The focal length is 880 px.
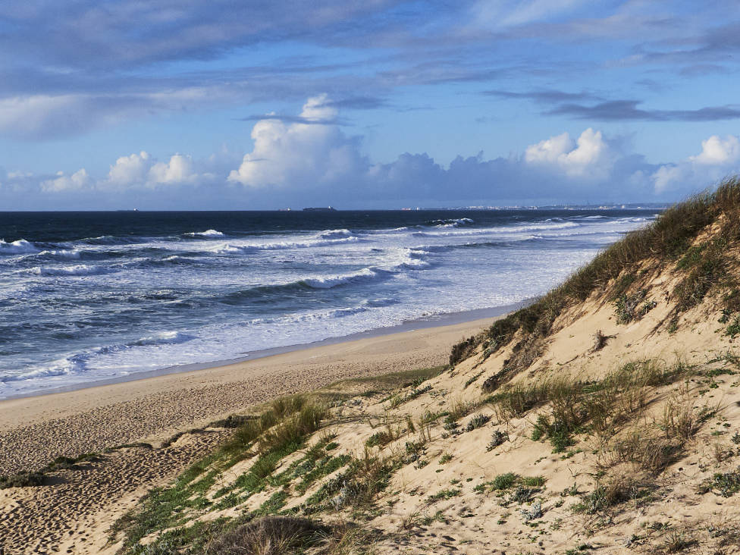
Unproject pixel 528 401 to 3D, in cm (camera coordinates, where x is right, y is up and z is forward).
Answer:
(212, -168, 1180)

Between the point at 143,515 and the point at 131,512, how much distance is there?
0.64 metres

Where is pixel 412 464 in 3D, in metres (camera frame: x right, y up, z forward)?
(0.56, -2.50, 11.59)

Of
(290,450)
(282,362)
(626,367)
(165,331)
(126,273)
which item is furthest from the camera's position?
(126,273)

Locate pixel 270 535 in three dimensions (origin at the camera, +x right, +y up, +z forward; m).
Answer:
(-1.15, -2.97, 9.90)

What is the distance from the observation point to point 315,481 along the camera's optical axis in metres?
12.5

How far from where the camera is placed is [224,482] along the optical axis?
575 inches

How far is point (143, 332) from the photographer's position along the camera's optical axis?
3886 centimetres

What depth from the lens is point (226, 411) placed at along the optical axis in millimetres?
23279

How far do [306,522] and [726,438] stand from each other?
4817 mm

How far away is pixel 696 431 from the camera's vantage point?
9.65 metres

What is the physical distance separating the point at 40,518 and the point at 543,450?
392 inches

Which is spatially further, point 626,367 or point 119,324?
point 119,324

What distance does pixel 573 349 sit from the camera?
46.6ft

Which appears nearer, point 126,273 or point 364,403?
point 364,403

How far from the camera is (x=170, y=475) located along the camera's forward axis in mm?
17412

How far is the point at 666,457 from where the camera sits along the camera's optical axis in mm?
9267

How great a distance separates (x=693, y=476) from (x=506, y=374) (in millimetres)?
5920

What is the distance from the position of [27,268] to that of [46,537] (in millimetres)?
53089

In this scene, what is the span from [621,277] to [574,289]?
92cm

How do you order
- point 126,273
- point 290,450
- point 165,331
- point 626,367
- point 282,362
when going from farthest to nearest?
point 126,273, point 165,331, point 282,362, point 290,450, point 626,367

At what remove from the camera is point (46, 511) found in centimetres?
1602

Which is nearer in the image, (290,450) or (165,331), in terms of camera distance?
(290,450)
